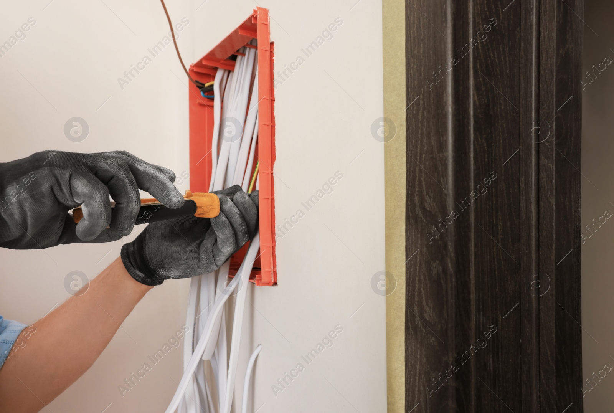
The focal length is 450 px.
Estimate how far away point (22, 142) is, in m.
0.644
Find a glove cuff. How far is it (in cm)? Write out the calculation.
Position in the image: (138, 264)
Edge pixels: (124, 244), (152, 285)
Span in pixels = √((152 − 124)² + (285 − 244)²) = 50 px
True span ≈ 6.3 cm
Distance from the camera = focal length × true span ÷ span in pixels = 450 × 6.3 ÷ 50 = 56.7 cm
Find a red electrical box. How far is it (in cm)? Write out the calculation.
Position in the image: (265, 130)
Edge pixels: (233, 32), (255, 283)
Span in pixels = √((255 − 233)² + (283 − 32)²) = 252 px
True span ≈ 30.8 cm
Distance from the camera = focal length × true span ÷ span in pixels = 450 × 30.8 ÷ 252 = 55.0 cm
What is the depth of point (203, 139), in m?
0.730
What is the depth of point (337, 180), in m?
0.447
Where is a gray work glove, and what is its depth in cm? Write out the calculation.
Position in the image: (193, 242)
Edge pixels: (127, 271), (256, 211)
Span in pixels = √((256 − 127)² + (271 − 211)²) = 142 px
True span ≈ 17.7 cm
Distance from the camera = focal length × true span ÷ span in pixels = 450 × 17.7 ÷ 142 = 56.1 cm
